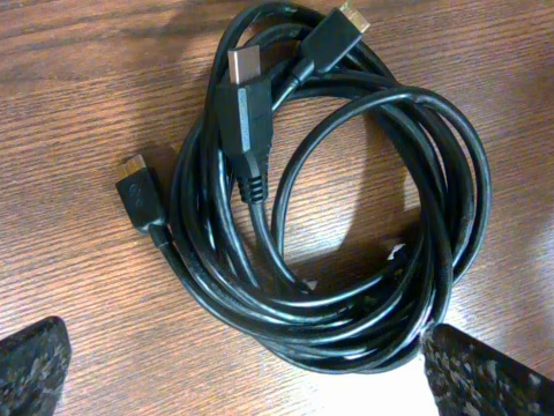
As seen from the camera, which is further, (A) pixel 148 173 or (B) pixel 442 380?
(A) pixel 148 173

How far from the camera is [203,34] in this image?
0.145 meters

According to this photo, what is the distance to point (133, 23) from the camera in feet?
0.450

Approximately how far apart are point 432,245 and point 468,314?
69mm

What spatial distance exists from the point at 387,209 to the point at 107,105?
0.422 ft

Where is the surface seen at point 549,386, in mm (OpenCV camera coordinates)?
(47, 31, 67)

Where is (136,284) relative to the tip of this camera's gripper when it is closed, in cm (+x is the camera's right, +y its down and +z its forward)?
(-5.1, -0.3, 5.4)

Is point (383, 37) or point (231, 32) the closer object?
point (231, 32)

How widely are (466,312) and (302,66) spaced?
15.3cm

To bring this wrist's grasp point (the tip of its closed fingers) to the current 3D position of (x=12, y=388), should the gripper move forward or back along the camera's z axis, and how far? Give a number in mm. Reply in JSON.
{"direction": "back", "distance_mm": 26}

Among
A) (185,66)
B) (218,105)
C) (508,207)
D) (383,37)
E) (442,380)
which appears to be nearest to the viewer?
(442,380)

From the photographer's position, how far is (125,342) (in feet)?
0.492

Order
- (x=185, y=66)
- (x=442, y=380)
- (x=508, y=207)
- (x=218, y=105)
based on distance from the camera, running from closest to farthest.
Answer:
(x=442, y=380) → (x=218, y=105) → (x=185, y=66) → (x=508, y=207)

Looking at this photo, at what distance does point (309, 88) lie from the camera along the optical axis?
0.485 ft

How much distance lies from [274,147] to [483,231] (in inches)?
3.96

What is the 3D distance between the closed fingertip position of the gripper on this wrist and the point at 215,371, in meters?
0.081

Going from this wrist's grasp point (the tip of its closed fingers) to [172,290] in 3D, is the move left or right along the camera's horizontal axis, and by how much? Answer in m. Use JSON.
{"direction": "left", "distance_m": 0.037}

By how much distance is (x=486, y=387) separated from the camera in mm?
77

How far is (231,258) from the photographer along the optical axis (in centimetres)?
13.7

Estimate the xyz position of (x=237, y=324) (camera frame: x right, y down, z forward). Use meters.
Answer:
(-0.015, 0.043, 0.137)

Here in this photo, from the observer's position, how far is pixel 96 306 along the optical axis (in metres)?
0.145

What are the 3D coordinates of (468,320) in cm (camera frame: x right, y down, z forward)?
(10.1, 5.9, 20.3)

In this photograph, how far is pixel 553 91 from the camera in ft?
0.655

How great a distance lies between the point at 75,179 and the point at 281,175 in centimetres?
8.1

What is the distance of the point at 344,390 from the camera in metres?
0.185

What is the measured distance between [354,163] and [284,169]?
0.040 m

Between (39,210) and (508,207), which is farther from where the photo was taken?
(508,207)
